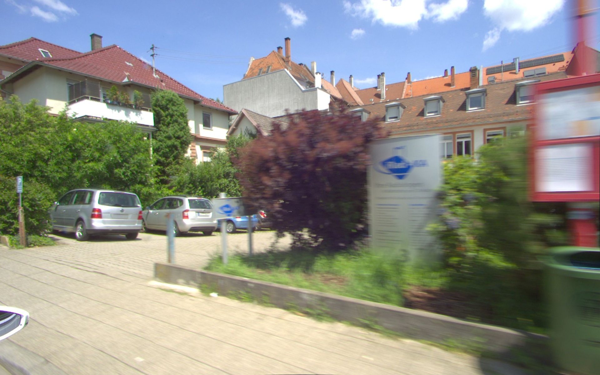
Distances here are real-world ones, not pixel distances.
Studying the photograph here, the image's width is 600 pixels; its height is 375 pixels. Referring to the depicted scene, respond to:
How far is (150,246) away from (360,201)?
6245 mm

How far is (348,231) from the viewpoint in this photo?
215 inches

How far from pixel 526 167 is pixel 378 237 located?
2.43m

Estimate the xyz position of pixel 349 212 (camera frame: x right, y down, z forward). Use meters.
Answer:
(0.85, 0.33, 5.29)

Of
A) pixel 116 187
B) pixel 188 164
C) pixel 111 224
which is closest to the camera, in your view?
pixel 111 224

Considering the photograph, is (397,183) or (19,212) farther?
(19,212)

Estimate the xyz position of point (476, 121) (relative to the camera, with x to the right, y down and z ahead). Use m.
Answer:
(12.03, -4.70, 21.01)

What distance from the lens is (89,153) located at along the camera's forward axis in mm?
12824

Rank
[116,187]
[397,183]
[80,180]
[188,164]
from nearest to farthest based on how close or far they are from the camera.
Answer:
[397,183]
[80,180]
[116,187]
[188,164]

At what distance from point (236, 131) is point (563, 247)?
25.2 m

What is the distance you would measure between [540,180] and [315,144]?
272 centimetres

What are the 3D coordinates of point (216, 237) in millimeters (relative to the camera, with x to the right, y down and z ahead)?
(-3299, 1689, 12074)

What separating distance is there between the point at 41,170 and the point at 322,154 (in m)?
12.9

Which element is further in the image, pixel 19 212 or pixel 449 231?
pixel 19 212

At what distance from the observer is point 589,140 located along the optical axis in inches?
74.0

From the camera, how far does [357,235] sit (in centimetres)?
610

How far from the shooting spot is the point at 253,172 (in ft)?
16.0

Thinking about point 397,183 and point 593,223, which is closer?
point 593,223

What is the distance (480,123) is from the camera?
20.7 metres

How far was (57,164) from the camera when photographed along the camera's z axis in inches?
479

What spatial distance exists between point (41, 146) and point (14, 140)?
0.80 metres

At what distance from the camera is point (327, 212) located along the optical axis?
556 centimetres

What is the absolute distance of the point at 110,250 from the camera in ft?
25.5
